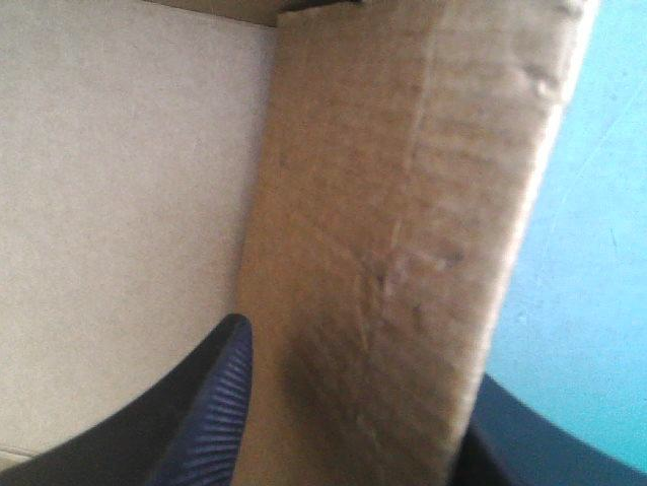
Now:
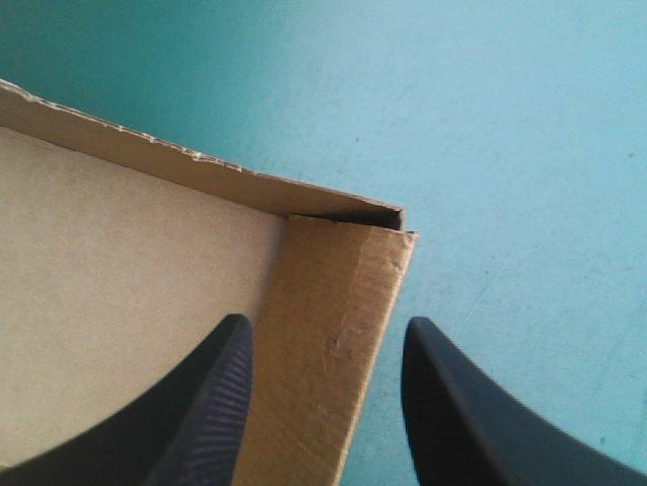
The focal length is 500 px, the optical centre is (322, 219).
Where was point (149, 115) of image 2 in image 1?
out of view
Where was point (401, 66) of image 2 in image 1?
out of view
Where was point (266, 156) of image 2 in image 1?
out of view
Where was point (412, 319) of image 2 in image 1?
on the gripper
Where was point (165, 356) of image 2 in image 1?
[128, 275]
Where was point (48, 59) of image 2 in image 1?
out of view
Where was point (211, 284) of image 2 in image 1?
[178, 161]
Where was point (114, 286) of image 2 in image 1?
[24, 179]
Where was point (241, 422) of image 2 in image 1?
on the gripper
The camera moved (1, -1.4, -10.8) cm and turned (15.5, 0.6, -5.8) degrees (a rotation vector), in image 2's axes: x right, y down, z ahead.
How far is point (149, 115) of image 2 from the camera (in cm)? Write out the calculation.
Match in image 1: out of view, so can't triangulate
Depth by eye ~ 29.8 cm
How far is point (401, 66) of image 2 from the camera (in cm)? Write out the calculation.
Match in image 1: out of view, so can't triangulate
Depth by eye ~ 31.1 cm
